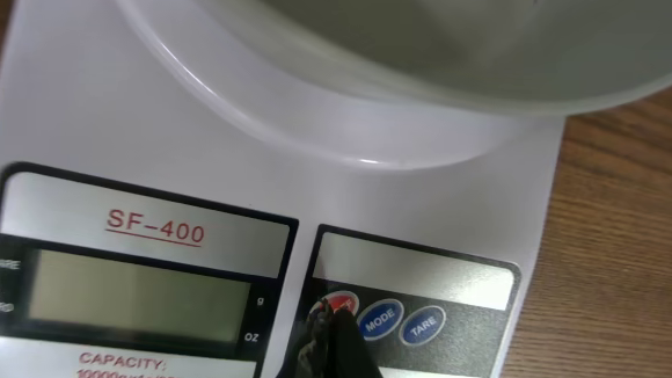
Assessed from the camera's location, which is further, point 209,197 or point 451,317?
point 451,317

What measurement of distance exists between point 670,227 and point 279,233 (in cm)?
18.3

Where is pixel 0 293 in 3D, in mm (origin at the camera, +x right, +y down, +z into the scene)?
(-80, 25, 89)

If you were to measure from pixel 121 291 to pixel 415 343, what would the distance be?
0.280ft

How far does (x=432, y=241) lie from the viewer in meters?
0.114

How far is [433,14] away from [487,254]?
0.253 feet

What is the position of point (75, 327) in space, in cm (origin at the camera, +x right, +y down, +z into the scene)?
(-6.5, 3.5, 9.3)

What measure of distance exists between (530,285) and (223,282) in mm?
120

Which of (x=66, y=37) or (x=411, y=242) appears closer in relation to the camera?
(x=66, y=37)

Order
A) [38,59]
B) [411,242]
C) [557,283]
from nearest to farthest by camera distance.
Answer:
[38,59], [411,242], [557,283]

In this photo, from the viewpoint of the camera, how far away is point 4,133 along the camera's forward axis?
0.086 m

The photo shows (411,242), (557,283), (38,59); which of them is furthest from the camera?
(557,283)

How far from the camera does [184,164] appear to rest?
0.314 ft

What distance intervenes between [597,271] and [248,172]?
0.502 feet

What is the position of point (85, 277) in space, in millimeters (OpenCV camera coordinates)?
(-62, 22, 93)

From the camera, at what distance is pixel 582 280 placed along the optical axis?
15.7 cm

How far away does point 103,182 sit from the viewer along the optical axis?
92 mm

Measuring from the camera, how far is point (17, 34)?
8.7 centimetres

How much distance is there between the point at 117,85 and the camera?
9.1 centimetres

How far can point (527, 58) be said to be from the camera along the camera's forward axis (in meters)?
0.110

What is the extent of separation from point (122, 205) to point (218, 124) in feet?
0.102

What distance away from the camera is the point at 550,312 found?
0.152 meters

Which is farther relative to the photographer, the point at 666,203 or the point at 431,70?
the point at 666,203
